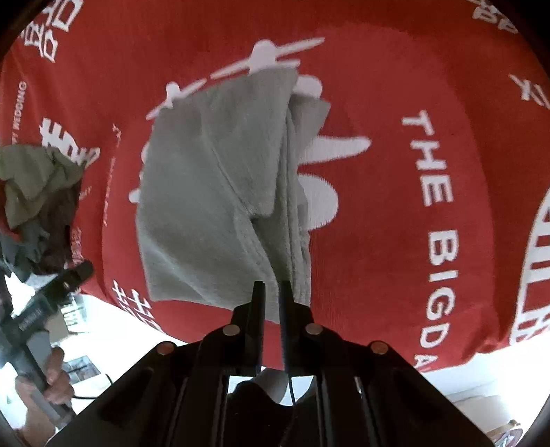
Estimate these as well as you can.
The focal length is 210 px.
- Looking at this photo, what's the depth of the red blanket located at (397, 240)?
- About 17.0 centimetres.
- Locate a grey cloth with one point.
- (212, 177)
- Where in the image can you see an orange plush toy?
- This image doesn't seem to have an orange plush toy in it.
